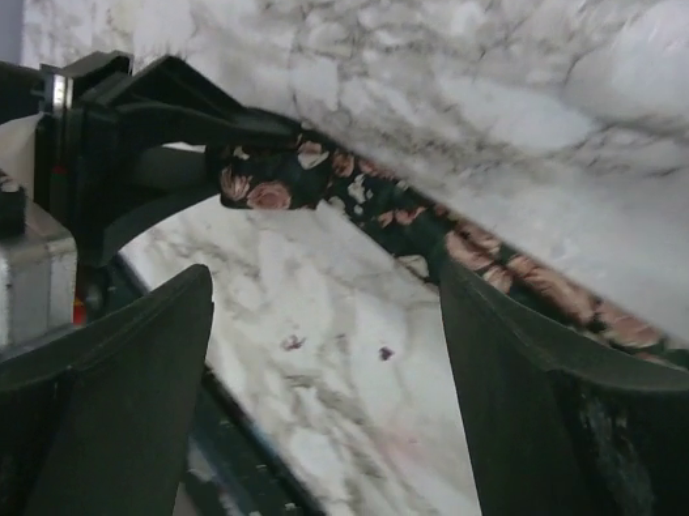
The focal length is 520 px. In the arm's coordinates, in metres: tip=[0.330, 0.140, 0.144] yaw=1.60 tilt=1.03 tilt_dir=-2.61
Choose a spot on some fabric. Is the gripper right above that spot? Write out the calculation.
Fabric: pixel (419, 231)
Going straight down, the gripper lands at: (490, 241)
Gap right in the picture ≈ -0.038 m
Gap up in the picture ≈ 0.004 m
Picture right, in the arm's axes = (cos(yaw), sin(yaw)) = (cos(1.60), sin(1.60)) = (-0.029, 1.000)
Picture up, in the arm's axes = (-sin(yaw), cos(yaw)) = (-1.000, -0.029)
Move = gap right × picture right + gap up × picture up = -0.038 × (-0.029, 1.000) + 0.004 × (-1.000, -0.029) = (-0.003, -0.038) m
New position = tip + move = (0.330, 0.140) + (-0.003, -0.038) = (0.327, 0.102) m
Length of the move = √((-0.003)² + (-0.038)²) = 0.038 m
Lined up (within 0.02 m)? 0.038 ≥ 0.02, so no
